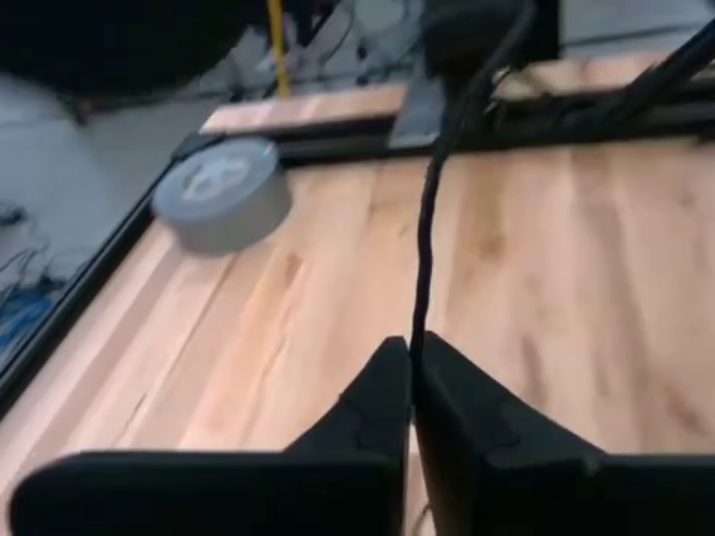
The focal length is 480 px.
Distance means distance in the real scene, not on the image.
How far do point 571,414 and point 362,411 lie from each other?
265 mm

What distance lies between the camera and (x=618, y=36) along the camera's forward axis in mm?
2094

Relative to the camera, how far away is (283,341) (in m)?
0.39

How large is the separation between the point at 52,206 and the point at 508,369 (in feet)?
8.32

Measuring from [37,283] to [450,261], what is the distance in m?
1.94

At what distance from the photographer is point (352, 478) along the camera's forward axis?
0.03 m

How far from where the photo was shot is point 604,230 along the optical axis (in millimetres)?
381

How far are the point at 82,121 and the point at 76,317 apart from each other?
3.02 metres

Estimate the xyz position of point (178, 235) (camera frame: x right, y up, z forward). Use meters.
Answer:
(-0.180, 0.032, 0.489)

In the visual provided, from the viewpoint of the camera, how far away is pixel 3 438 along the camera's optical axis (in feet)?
1.29

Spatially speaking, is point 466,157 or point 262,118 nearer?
point 466,157

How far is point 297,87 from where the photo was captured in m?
2.54

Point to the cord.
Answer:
(423, 255)

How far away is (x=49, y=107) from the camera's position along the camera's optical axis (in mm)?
3288

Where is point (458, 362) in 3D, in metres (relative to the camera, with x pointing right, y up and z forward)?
(0.018, -0.017, 0.085)

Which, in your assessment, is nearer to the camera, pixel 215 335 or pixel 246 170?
pixel 215 335

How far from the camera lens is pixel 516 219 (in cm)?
41.5

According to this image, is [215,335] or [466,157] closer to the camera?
[215,335]
